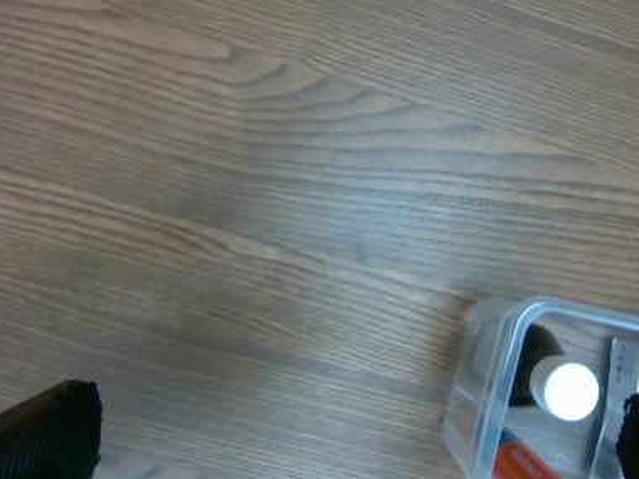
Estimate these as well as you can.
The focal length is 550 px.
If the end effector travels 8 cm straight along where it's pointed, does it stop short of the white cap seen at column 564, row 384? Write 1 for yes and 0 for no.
1
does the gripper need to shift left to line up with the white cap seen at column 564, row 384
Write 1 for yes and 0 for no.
0
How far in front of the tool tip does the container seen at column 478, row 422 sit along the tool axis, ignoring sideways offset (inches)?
That'd be 5.9 in.
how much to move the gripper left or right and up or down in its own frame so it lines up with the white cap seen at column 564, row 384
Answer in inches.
The gripper should go 4.1 in right and 4.9 in down.
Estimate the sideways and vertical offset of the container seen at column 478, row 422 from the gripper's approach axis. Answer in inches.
The in-plane displacement from the gripper axis to the container seen at column 478, row 422 amounts to 2.6 in right and 6.3 in down.
